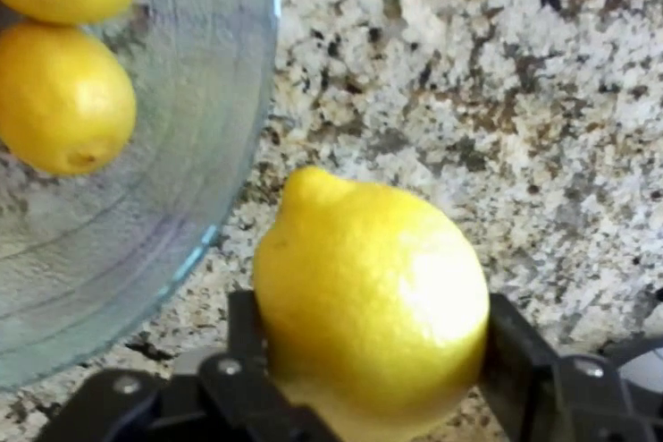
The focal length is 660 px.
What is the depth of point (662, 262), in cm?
37.2
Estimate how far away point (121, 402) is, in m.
0.111
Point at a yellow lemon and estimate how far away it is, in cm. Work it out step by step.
Pixel: (364, 260)
Endpoints: (253, 285), (484, 345)
Size in pixels = √((484 - 253)² + (345 - 285)²) = 239 px
Physical size ≈ 5.6 cm
Depth = focal length · physical size / size in pixels = 660 · 5.6 / 239 = 15.5 cm
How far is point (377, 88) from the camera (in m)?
0.319
